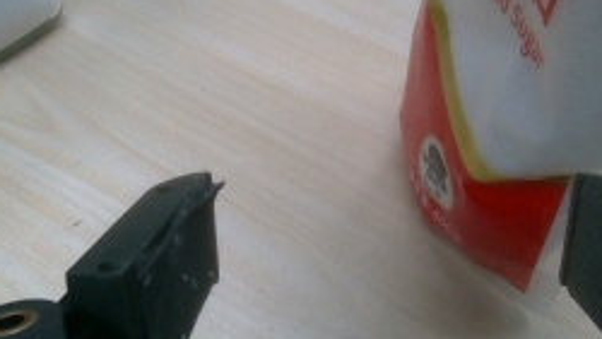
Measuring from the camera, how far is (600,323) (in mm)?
86

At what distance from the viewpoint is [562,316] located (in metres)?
0.163

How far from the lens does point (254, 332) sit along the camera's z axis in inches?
6.14

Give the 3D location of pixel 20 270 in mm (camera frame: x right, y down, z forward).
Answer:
(-85, 31, 166)

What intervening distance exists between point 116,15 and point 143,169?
98mm

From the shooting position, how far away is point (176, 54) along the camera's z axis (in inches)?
9.32

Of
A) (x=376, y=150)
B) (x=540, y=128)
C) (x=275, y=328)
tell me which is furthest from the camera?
(x=376, y=150)

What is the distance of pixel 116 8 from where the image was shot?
0.841ft

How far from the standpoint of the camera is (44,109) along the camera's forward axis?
0.210m

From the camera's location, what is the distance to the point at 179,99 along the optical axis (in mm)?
218

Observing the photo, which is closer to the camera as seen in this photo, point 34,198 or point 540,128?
point 540,128

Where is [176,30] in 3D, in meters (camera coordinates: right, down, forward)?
(-0.057, -0.065, 0.248)

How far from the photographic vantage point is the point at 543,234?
0.427ft

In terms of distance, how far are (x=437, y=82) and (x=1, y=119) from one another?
162 mm

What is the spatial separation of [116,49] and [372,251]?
14.5 centimetres

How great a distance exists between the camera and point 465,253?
0.537 ft

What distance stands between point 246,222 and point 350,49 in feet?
0.357

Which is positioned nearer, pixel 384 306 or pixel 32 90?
pixel 384 306

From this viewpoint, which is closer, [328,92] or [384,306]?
[384,306]

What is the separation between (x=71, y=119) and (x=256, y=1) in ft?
0.368

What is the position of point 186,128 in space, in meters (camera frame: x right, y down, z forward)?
(-0.044, -0.016, 0.207)

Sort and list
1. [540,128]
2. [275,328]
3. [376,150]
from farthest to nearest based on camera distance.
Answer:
[376,150]
[275,328]
[540,128]
